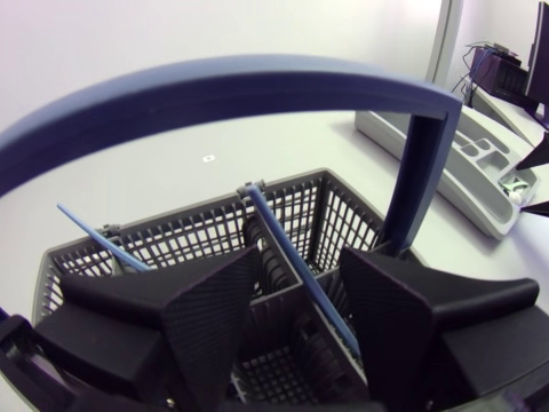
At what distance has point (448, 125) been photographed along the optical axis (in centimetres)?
7.3

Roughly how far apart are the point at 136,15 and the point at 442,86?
3.013 ft

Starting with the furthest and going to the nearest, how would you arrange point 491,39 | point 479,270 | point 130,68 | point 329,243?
point 491,39, point 130,68, point 479,270, point 329,243

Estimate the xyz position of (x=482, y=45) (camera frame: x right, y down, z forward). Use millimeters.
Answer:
(1101, -854, 850)

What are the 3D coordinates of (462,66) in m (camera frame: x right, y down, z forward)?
(1.003, -0.741, 0.974)

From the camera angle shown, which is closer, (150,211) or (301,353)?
(301,353)

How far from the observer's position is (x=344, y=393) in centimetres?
10.5

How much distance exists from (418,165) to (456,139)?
48.6cm

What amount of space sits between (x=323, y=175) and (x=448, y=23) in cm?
82.0

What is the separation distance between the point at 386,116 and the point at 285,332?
455mm

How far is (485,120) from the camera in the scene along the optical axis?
1.855 feet

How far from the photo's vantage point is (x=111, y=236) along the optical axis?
14.0cm

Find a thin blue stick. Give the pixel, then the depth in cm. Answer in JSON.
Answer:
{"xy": [302, 270], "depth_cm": 11.1}

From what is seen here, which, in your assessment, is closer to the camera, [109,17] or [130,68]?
[109,17]

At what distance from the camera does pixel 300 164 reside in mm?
385

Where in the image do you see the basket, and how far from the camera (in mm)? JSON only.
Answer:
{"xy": [162, 234], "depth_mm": 156}

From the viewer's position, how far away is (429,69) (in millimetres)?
668

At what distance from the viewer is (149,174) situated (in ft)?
1.218

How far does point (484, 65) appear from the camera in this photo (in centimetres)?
77.7
